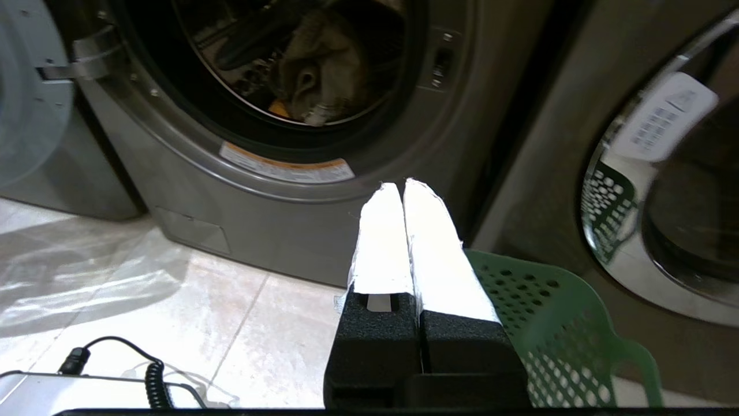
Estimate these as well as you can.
Operator: The point at x=40, y=254 is how far from the camera?
Options: 41.0 centimeters | 85.3 centimeters
Robot: 85.3 centimeters
Operator: If you measured from the camera, would the point at x=38, y=154 or the point at x=470, y=127 be closer?
Options: the point at x=38, y=154 | the point at x=470, y=127
Robot: the point at x=470, y=127
Operator: What distance is the point at x=704, y=377 from the camera at?
Options: 71.8 centimeters | 132.7 centimeters
Robot: 71.8 centimeters
Operator: I'd like to know the distance between the point at x=40, y=254 and the point at x=428, y=53.
Options: 96.7 centimeters | 191.1 centimeters
Robot: 96.7 centimeters
Operator: For my depth test, please say which of the point at x=159, y=301 and the point at x=551, y=276 is the farther object.
Options: the point at x=551, y=276 | the point at x=159, y=301
Robot: the point at x=159, y=301
Operator: the depth at the point at x=428, y=53?
Options: 46.6 centimeters | 74.5 centimeters
Robot: 46.6 centimeters
